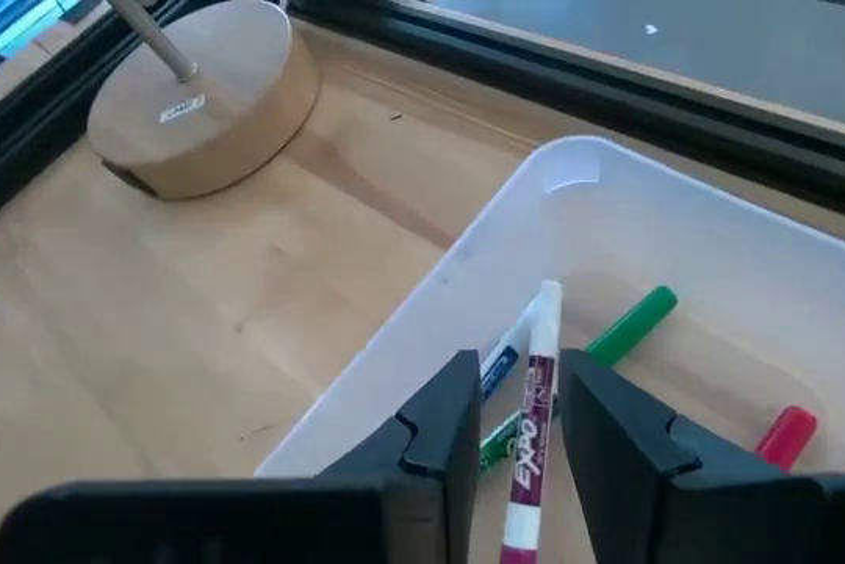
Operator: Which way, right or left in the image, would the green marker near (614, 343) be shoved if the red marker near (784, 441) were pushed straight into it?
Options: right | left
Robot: left
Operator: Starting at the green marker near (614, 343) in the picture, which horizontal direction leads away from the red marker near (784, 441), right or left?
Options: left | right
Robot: left
